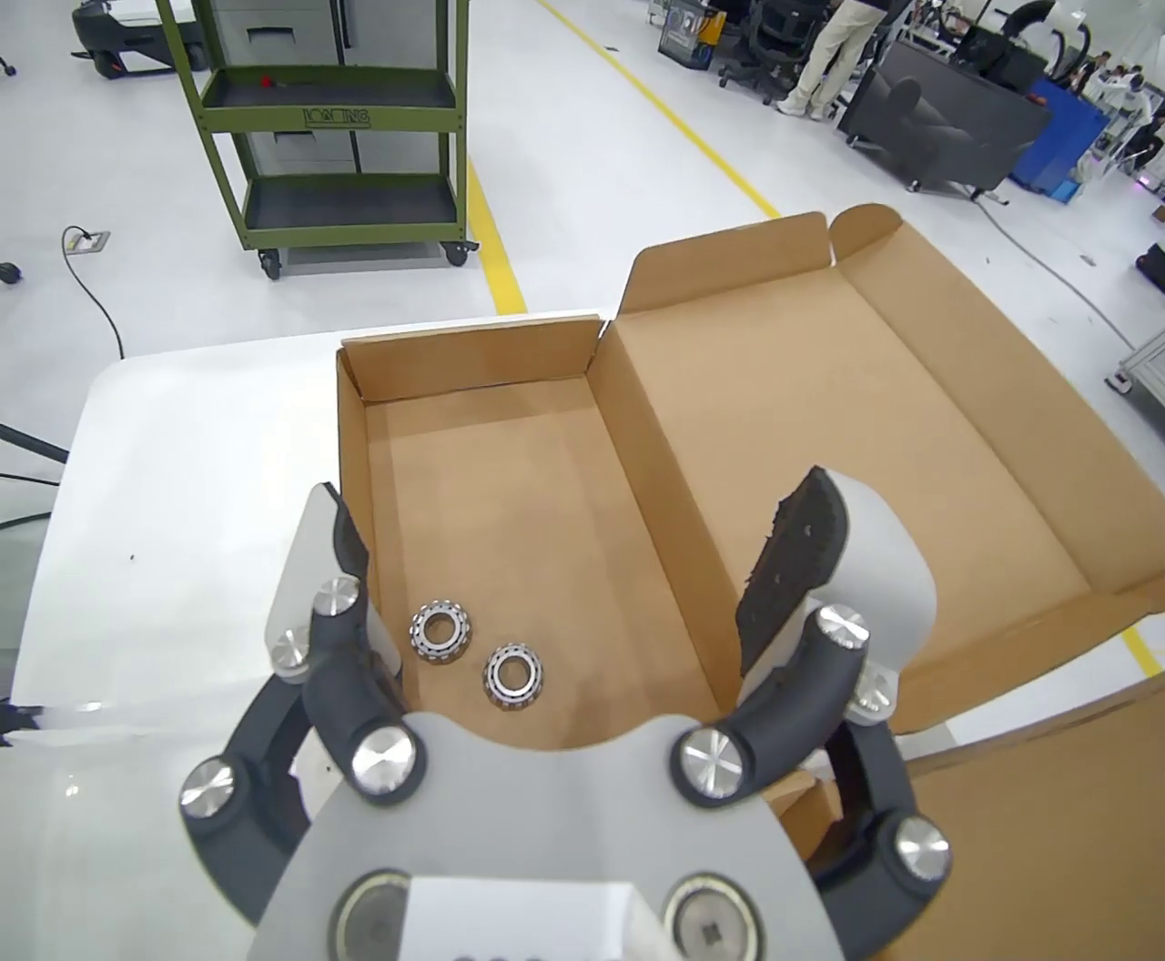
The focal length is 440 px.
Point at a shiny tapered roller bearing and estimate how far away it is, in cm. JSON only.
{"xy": [430, 615], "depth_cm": 27.5}
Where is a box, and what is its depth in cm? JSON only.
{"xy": [568, 481], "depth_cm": 35.0}
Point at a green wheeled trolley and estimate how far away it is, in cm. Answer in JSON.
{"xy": [338, 101], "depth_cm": 105.8}
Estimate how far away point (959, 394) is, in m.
0.288
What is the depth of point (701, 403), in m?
0.312
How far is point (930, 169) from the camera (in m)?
2.359
